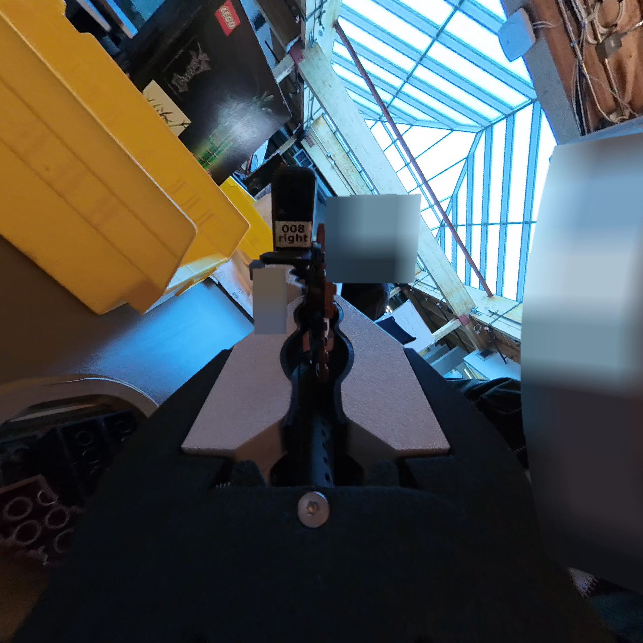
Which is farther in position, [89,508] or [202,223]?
[202,223]

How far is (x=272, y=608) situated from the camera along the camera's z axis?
4.0 centimetres

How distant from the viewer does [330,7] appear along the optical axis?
4.332 metres

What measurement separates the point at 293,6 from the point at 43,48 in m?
6.589

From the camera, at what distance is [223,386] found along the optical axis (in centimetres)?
8.1

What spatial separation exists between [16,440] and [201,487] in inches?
4.40

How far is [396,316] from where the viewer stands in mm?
3759

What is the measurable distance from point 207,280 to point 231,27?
1.060 feet

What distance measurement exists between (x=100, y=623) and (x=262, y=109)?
573 millimetres

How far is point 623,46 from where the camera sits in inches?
72.01

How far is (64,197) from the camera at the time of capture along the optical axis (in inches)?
6.29

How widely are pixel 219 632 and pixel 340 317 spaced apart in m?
0.091

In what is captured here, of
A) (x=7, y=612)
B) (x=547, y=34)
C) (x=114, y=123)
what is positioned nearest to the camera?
(x=7, y=612)

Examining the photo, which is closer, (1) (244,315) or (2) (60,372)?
(2) (60,372)

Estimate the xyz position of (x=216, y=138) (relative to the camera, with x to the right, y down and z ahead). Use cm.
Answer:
(-17.1, -29.8, 44.0)

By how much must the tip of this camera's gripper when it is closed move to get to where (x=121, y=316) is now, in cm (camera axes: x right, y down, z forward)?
(-15.7, 1.0, 5.9)

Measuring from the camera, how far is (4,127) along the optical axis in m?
0.146

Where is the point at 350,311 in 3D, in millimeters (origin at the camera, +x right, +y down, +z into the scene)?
(12, -4, 116)

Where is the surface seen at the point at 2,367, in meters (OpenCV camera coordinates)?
(-0.152, 0.022, 0.129)

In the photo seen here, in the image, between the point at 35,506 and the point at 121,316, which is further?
the point at 121,316

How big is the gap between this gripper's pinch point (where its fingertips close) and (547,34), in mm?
2934

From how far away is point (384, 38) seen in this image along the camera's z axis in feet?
16.280

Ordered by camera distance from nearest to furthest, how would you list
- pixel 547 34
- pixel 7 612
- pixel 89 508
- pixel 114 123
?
1. pixel 89 508
2. pixel 7 612
3. pixel 114 123
4. pixel 547 34

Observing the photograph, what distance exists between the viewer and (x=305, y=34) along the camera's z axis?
457.1cm

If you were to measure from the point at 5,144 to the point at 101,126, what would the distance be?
0.058 metres

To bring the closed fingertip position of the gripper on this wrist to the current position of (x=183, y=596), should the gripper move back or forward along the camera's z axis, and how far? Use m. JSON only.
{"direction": "back", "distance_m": 0.112}

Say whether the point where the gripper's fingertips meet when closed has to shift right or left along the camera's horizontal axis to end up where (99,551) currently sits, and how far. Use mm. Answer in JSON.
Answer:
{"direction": "left", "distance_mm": 39}
